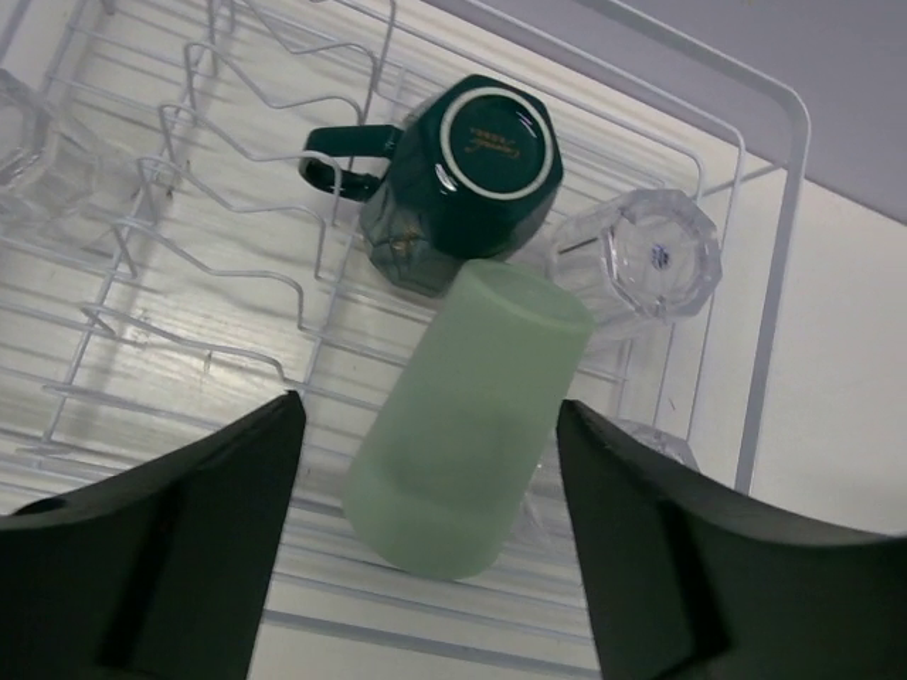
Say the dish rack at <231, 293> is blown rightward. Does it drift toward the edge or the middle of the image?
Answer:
The middle.
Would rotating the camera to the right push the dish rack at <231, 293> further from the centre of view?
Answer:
Yes.
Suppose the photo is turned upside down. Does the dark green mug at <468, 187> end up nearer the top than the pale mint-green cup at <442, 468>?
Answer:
No.
